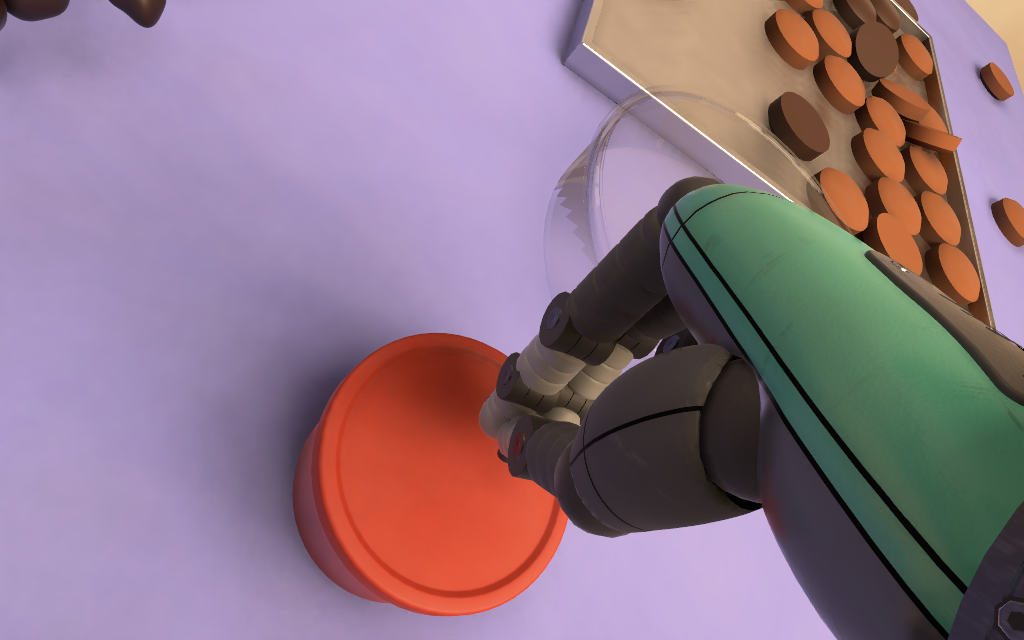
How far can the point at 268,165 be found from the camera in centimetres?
28.5

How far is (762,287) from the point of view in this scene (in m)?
0.10

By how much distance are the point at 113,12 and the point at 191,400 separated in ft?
0.57

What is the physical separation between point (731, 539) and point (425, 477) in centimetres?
20.9

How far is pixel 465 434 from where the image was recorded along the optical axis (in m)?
0.22

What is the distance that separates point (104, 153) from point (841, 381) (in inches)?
10.71

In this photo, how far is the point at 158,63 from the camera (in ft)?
0.91

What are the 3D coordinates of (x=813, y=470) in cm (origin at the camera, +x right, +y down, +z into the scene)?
(3.7, 1.8, 7.9)

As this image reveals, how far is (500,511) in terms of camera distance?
219 mm

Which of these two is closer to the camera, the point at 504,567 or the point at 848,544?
the point at 848,544

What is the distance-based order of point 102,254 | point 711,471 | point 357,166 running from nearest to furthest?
point 711,471 < point 102,254 < point 357,166

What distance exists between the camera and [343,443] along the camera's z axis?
0.20m

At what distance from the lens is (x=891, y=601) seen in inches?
2.68

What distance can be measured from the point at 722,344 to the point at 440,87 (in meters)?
0.30

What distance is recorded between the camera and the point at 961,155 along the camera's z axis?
2.579 feet

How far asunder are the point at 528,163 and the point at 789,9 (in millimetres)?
459

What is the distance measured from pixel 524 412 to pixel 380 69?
236mm

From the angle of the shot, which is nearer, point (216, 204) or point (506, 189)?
point (216, 204)

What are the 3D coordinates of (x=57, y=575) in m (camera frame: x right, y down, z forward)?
(-0.138, 0.077, 0.195)

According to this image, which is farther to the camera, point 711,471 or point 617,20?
point 617,20

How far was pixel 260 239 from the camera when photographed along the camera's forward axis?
270 millimetres

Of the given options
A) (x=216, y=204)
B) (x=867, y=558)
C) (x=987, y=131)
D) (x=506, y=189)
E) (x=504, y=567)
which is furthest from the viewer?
(x=987, y=131)

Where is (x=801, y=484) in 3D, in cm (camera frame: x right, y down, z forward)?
(3.6, 2.0, 8.0)
